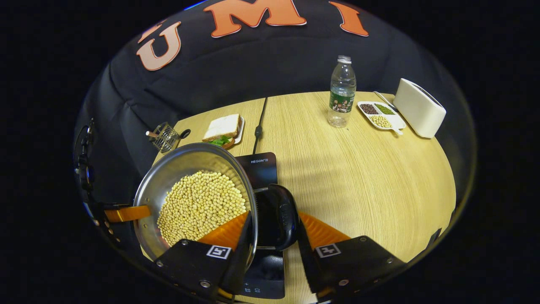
Question: Please report the distance between the lens and pixel (235, 63). Give it in meters. Use a full sentence.
Answer: The camera sees pixel (235, 63) at a depth of 0.415 meters.

Question: In terms of depth, which comes first from the camera: pixel (203, 99) or pixel (346, 142)? Use a full sentence.
Answer: Of pixel (203, 99) and pixel (346, 142), the camera is closer to pixel (346, 142).

Question: Need depth of pixel (230, 127) from the camera. Give it in meters. Use a full sentence.
Answer: In camera coordinates, pixel (230, 127) has a depth of 0.352 meters.

Question: What is the direct line distance between pixel (230, 127) and pixel (203, 99)? Give it in meters. Use a full sentence.
Answer: Pixel (203, 99) lies at a distance from pixel (230, 127) of about 0.385 meters.

Question: In terms of distance from the camera, by what margin does pixel (317, 69) exceed pixel (222, 234)? Give it in meters. Use a full sentence.
Answer: Along the optical axis, pixel (317, 69) is offset behind pixel (222, 234) by 0.346 meters.

Question: What's the range from the camera to pixel (216, 104)? Give it in meters. Use a full sentence.
Answer: The distance from the camera to pixel (216, 104) is 0.603 meters.

Question: how far away is pixel (317, 69) from pixel (346, 142)
Give it in meters. Use a full sentence.
Answer: The distance of pixel (346, 142) from pixel (317, 69) is about 0.393 meters.

